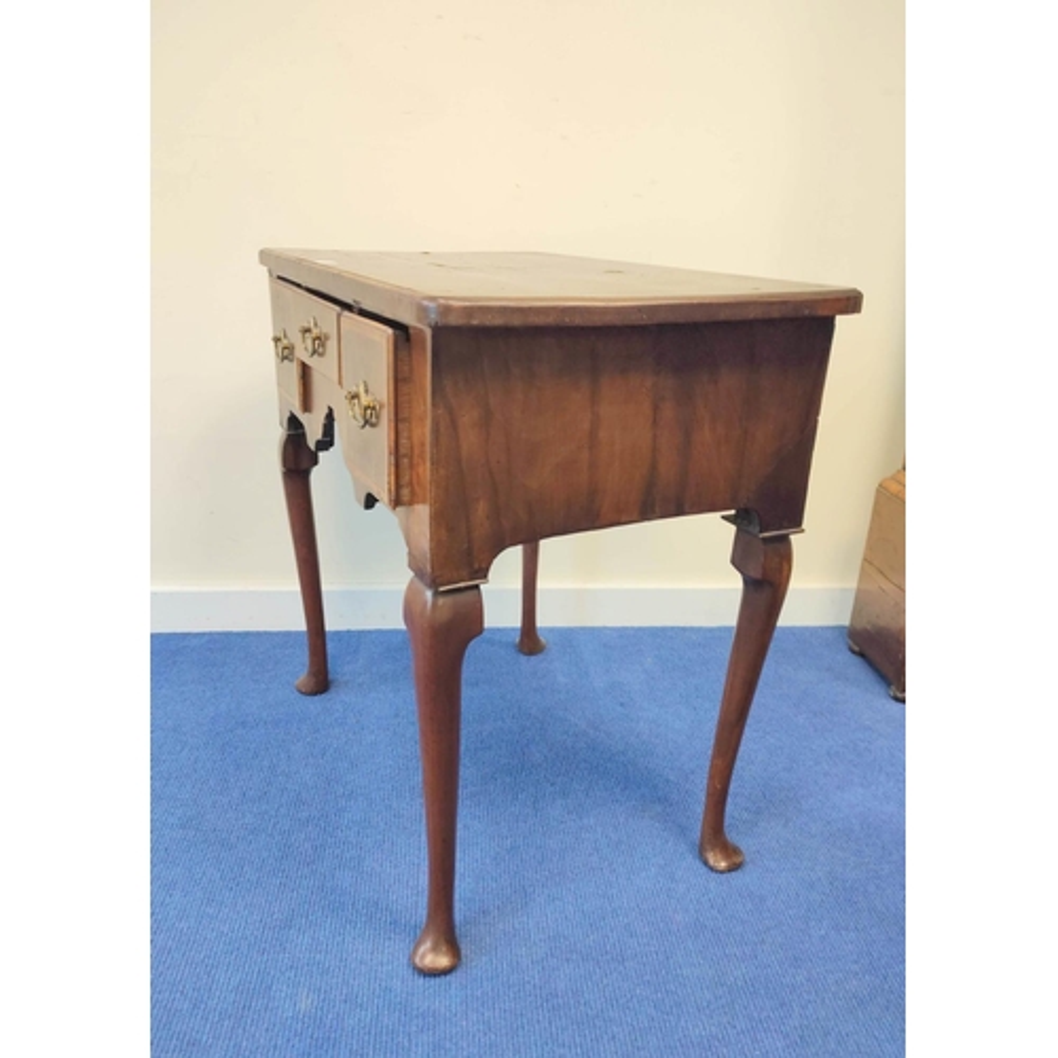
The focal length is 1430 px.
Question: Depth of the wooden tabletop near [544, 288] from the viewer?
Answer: about 174.6 cm

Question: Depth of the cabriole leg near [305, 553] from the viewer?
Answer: about 246.4 cm

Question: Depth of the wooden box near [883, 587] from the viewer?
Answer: about 272.2 cm

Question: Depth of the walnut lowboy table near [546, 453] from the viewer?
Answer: about 175.0 cm

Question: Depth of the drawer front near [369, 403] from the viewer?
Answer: about 176.6 cm

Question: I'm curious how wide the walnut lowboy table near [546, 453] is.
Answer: about 80.5 cm

